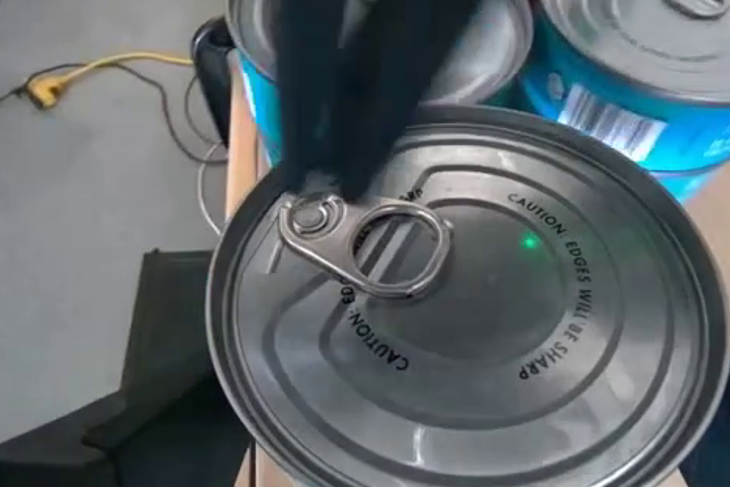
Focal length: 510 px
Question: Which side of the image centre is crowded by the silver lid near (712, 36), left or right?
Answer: right

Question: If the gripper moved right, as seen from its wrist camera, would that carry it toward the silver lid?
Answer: yes

